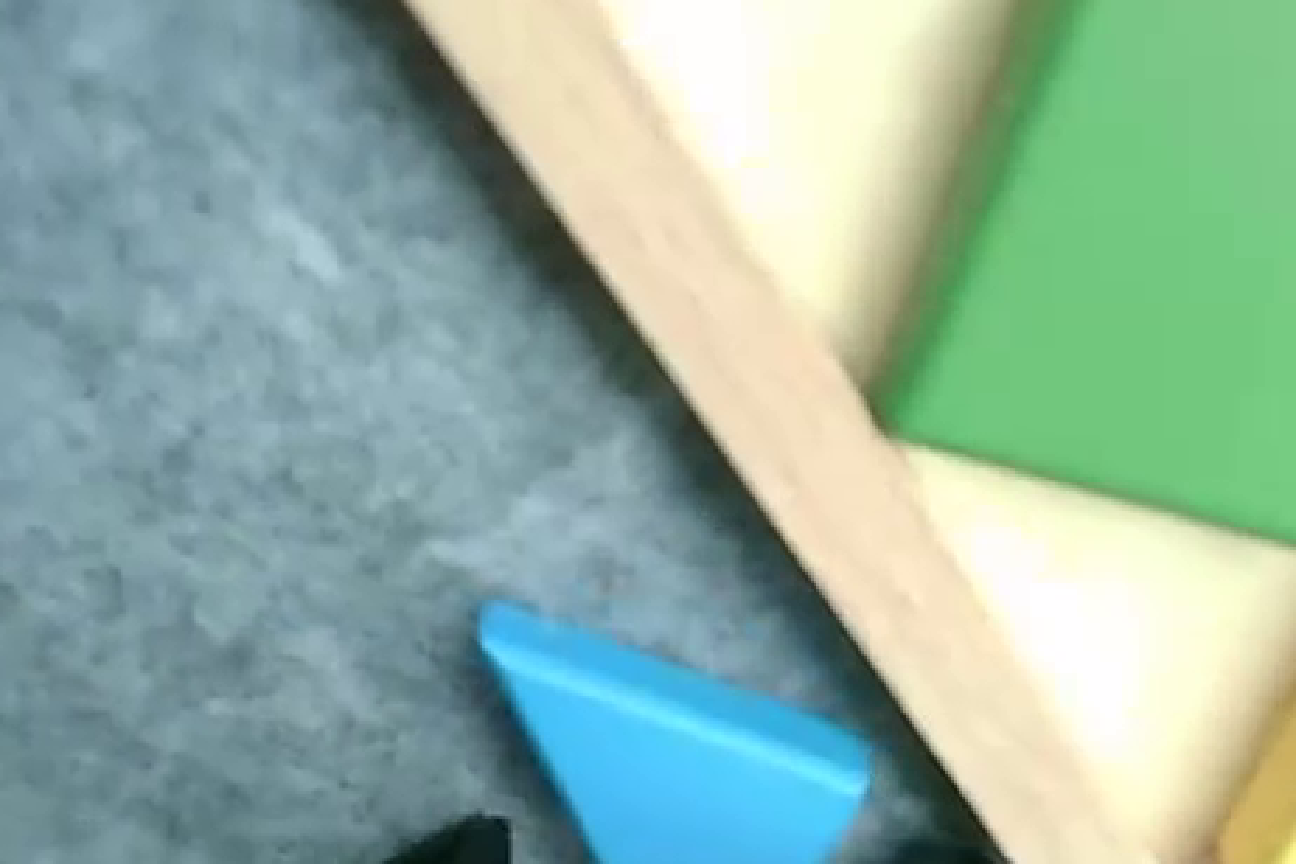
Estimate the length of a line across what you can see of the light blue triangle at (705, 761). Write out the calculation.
Physical size ≈ 2.1 cm
Edges: (578, 829), (801, 711)
Size in pixels = √((801 − 578)² + (829 − 711)²) = 252 px
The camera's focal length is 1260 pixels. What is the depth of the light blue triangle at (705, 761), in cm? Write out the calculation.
Distance from the camera = focal length × physical size ÷ size in pixels = 1260 × 2.1 ÷ 252 = 10.5 cm
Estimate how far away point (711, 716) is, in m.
0.101
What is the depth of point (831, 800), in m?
0.103
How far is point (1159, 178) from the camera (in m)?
0.076
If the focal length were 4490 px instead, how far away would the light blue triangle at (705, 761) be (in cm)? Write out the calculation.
Distance from the camera = focal length × physical size ÷ size in pixels = 4490 × 2.1 ÷ 252 = 37.4 cm
